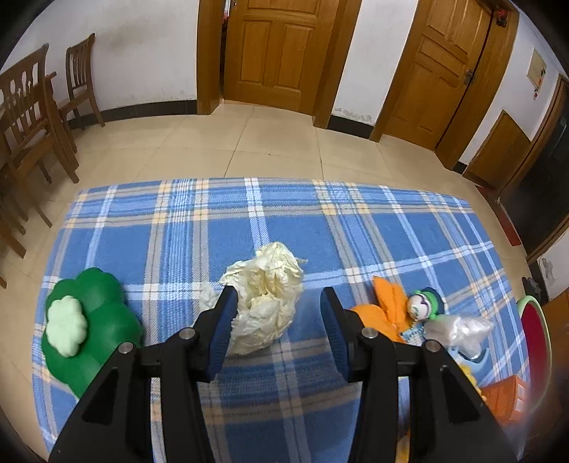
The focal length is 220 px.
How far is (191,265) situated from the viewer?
0.148m

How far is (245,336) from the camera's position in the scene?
0.331 feet

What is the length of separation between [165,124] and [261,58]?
883mm

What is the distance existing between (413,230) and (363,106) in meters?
1.506

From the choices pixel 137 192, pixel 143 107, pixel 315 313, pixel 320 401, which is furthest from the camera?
pixel 143 107

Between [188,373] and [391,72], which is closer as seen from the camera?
[188,373]

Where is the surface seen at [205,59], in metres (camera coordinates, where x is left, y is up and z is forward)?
(0.519, 1.194, 1.058)

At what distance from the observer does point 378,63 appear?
0.999 metres

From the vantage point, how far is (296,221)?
185mm

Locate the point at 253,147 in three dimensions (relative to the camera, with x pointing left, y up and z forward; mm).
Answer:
(168, 522, 1213)

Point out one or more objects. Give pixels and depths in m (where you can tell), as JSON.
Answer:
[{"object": "clear crinkled bag", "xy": [459, 329]}, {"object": "orange cloth", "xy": [388, 306], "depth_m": 0.132}, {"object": "green flower-shaped toy", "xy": [89, 321]}, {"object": "orange box", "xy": [505, 399]}]

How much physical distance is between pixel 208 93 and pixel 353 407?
5.799 feet

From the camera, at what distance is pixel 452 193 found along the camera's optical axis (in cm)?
133.3

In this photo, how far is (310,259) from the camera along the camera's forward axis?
165 mm

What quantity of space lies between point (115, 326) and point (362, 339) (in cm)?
13.0

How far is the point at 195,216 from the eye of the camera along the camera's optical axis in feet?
0.569

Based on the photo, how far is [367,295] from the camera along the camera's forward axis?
153 millimetres

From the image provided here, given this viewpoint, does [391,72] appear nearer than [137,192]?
No
